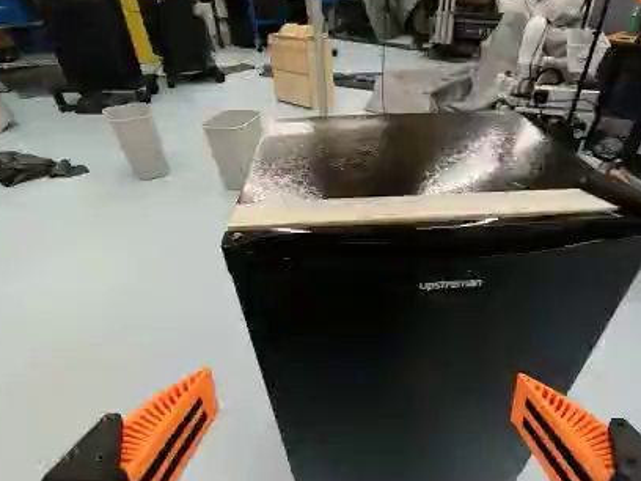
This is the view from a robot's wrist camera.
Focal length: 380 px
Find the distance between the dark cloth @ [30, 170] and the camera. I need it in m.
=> About 2.782 m.
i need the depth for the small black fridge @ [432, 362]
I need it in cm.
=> About 47.6 cm.
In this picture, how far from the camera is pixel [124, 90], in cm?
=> About 424.0 cm.
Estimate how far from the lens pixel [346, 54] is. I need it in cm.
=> About 664.8 cm.
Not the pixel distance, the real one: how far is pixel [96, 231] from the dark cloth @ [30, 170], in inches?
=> About 41.5 in.
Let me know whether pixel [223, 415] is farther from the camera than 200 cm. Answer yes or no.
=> No.
